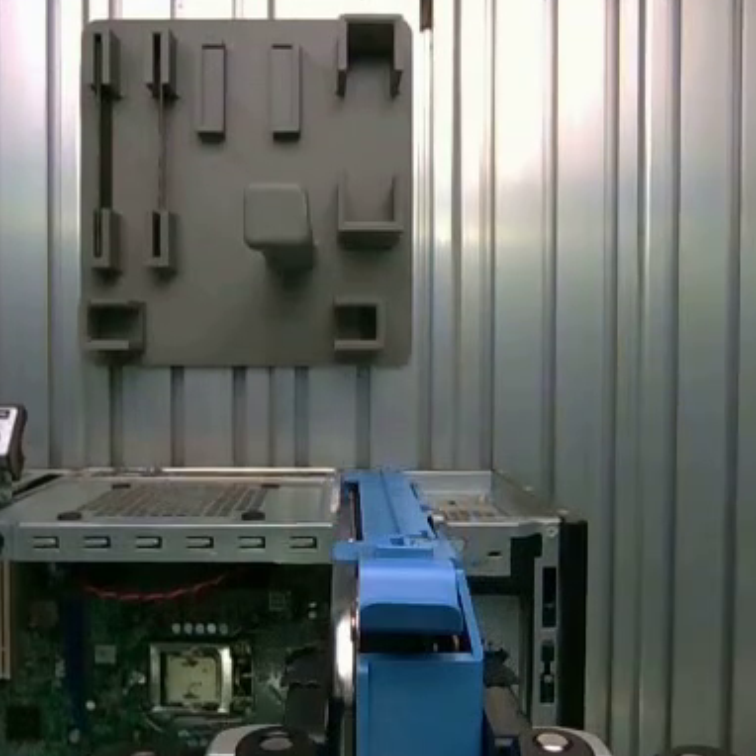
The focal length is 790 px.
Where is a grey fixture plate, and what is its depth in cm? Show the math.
Pixel: (214, 181)
Edges: (247, 20), (247, 365)
Span in pixels = 365 - 20 = 345 px
Physical span ≈ 21.6 cm
Depth = focal length * physical span / span in pixels = 790 * 21.6 / 345 = 49.5 cm
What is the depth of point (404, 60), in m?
0.49
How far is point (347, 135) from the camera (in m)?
0.49
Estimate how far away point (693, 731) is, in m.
0.51
